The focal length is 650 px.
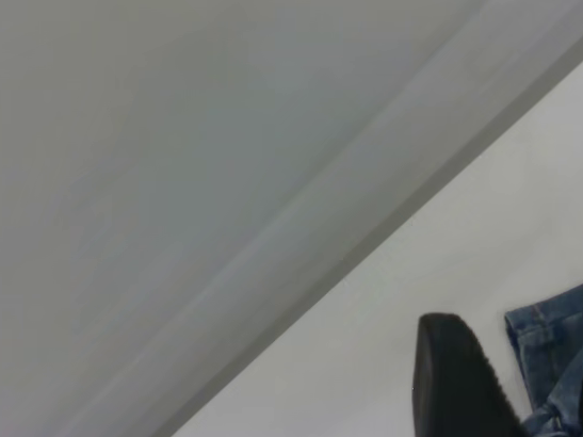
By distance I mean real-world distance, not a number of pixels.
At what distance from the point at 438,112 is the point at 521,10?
9.4 centimetres

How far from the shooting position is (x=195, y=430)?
1.476 ft

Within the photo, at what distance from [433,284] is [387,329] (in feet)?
0.137

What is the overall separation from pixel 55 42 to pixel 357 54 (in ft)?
0.644

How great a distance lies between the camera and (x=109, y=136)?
359 mm

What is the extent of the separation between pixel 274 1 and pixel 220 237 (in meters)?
0.174

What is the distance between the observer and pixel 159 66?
13.67 inches

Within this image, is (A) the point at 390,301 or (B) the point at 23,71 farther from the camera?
(A) the point at 390,301

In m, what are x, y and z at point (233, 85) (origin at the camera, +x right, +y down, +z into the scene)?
(-0.034, -0.079, 0.385)

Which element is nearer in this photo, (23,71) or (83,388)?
(23,71)

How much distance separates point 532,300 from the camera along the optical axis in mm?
394

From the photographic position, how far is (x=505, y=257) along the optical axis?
412 mm

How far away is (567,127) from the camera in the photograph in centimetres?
43.6

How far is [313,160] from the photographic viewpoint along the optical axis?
47.0cm

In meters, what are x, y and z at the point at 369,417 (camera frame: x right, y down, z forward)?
(0.048, 0.122, 0.403)

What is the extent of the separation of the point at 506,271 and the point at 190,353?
0.754 feet

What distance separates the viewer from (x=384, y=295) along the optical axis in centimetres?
43.5

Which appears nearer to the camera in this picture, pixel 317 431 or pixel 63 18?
pixel 63 18

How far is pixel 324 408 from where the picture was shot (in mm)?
417

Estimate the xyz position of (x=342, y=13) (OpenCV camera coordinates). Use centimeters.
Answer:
(3.1, -12.4, 39.7)
